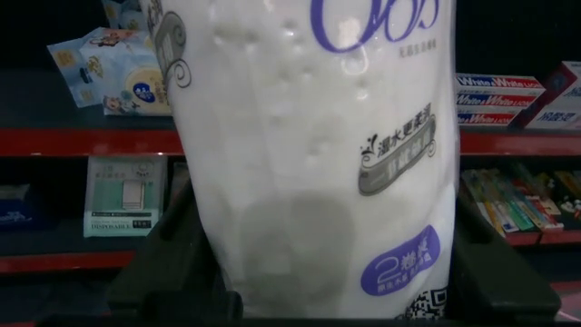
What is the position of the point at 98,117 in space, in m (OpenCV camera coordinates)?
(-0.288, -0.071, 0.448)

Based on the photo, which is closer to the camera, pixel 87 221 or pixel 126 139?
pixel 126 139

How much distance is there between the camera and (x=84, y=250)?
73.1 centimetres

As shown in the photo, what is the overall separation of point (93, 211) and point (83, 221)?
33 millimetres

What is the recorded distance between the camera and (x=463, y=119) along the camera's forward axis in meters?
0.510

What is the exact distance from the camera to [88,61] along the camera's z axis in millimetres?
385

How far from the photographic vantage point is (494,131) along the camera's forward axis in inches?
20.54

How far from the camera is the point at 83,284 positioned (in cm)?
99.5

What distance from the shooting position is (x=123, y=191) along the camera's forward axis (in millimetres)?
752

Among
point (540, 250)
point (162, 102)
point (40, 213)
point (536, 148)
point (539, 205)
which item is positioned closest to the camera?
point (162, 102)

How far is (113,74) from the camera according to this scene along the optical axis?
39.7 cm

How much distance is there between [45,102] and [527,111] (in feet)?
2.621

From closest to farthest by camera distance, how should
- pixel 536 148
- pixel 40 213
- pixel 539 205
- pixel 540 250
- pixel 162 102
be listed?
pixel 162 102
pixel 536 148
pixel 40 213
pixel 539 205
pixel 540 250

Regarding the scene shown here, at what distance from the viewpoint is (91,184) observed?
74.9cm

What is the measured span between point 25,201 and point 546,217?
1.391 m

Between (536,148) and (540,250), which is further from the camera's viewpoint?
(540,250)

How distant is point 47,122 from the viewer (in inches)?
17.02

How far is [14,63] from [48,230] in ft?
1.448

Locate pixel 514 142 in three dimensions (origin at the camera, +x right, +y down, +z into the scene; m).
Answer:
(0.405, -0.040, 0.528)

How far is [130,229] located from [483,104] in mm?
811

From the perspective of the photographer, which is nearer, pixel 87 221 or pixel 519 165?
pixel 87 221

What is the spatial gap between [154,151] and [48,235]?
1.728ft

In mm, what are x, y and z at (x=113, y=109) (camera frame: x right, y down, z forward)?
(-259, -82, 439)
